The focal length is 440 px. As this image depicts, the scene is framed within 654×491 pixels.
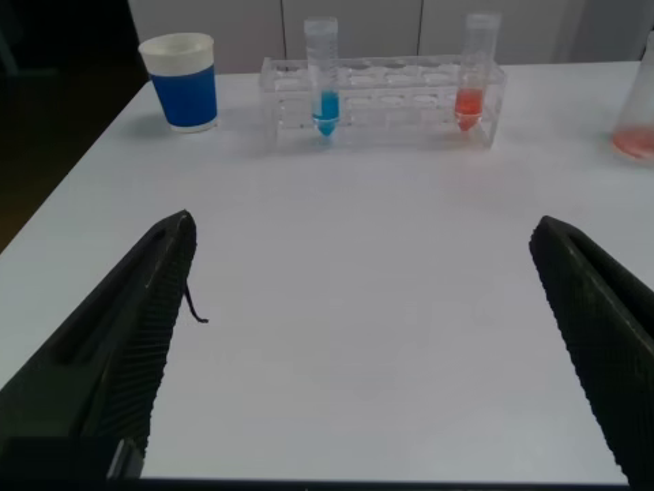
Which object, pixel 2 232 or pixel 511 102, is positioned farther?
pixel 2 232

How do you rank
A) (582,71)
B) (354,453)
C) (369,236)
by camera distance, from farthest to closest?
(582,71)
(369,236)
(354,453)

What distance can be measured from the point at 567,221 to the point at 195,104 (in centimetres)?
38.6

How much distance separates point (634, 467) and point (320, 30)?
0.41 meters

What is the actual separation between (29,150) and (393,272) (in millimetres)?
2426

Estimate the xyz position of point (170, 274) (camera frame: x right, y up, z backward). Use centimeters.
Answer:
(-3.5, -0.7, -9.8)

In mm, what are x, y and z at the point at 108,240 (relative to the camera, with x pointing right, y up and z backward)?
(-180, 4, -360)

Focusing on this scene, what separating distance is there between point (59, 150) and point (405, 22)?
5.857 ft

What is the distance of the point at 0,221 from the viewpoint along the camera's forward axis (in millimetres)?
1713

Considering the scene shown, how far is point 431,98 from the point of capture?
1.450 feet

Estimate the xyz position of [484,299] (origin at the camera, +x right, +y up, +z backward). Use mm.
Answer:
(107, -37, -301)

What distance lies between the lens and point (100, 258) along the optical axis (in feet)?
1.13

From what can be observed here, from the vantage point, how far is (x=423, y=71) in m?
0.45

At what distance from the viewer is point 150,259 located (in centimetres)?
9.4

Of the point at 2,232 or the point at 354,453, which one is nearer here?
the point at 354,453

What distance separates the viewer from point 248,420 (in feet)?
0.79

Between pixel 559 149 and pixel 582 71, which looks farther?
pixel 582 71

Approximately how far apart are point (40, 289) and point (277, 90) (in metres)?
0.27

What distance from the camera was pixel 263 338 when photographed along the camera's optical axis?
0.922ft

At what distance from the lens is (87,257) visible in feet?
1.13

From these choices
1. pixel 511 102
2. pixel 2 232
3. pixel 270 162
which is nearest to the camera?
pixel 270 162

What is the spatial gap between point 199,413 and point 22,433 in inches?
7.78

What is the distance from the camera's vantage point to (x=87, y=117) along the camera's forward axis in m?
2.42
